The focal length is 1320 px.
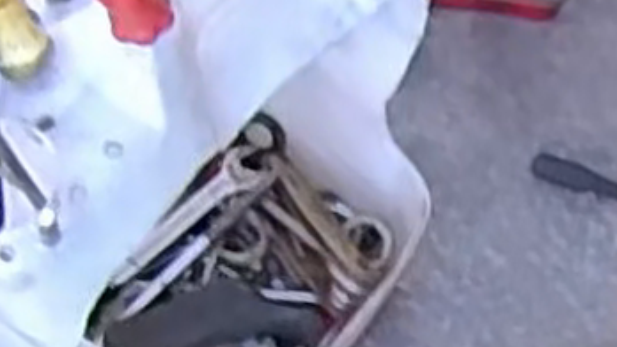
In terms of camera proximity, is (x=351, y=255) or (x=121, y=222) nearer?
(x=121, y=222)

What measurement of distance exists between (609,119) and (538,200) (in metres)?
0.075

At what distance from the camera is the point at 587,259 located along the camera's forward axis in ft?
2.703

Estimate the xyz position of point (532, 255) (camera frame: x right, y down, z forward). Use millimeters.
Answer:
(136, 50, 824)

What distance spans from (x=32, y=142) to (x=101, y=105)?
31 millimetres

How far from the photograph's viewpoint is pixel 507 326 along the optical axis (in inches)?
31.64

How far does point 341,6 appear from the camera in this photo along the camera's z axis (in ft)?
1.791

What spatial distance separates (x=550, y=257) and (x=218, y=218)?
8.03 inches

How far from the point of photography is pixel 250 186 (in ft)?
2.610

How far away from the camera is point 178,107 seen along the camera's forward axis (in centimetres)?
49.0

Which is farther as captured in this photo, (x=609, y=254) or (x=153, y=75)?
(x=609, y=254)

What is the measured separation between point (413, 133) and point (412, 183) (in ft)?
0.455

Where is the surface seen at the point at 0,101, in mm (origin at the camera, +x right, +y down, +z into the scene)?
(-118, -28, 499)

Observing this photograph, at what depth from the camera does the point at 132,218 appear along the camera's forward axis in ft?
1.593

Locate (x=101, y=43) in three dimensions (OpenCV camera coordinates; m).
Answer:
(-0.078, -0.049, 0.496)

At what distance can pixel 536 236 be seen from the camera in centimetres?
82.9

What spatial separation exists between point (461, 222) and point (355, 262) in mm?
106

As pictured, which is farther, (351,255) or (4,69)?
(351,255)

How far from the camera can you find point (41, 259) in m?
0.475

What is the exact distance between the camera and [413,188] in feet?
2.376

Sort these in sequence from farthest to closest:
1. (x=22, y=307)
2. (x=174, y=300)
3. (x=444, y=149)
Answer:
(x=444, y=149) > (x=174, y=300) > (x=22, y=307)

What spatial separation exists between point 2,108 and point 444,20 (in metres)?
0.449

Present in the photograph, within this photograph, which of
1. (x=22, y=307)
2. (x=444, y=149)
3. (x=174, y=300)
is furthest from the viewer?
(x=444, y=149)
